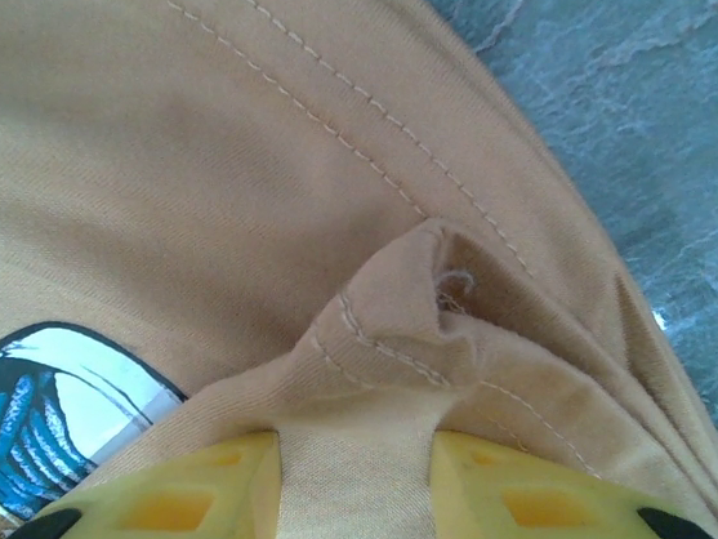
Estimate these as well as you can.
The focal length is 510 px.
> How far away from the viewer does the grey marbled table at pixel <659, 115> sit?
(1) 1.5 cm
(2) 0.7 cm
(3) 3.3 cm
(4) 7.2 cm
4
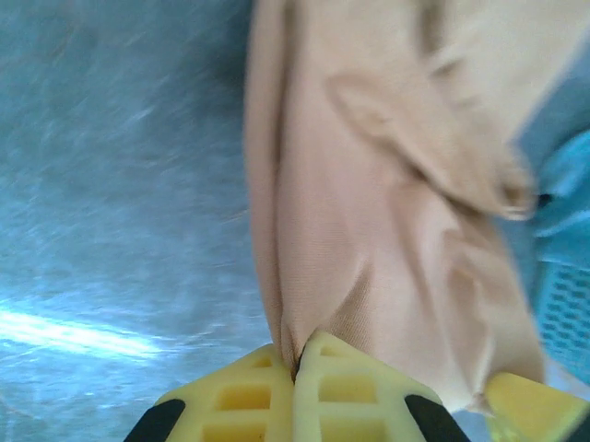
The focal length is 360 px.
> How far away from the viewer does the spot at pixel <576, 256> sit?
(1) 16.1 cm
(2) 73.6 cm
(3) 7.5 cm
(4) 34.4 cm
4
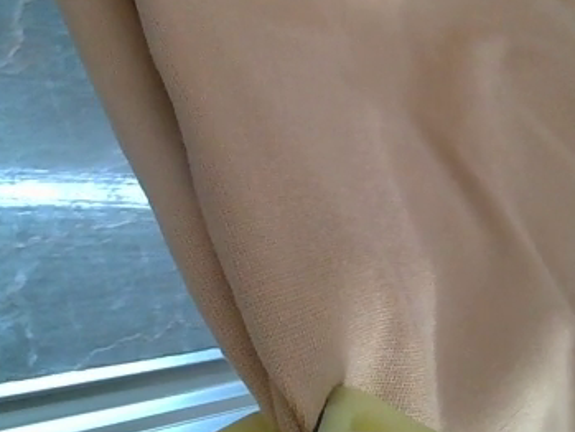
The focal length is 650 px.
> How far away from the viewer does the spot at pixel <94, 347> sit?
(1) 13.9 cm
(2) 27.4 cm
2
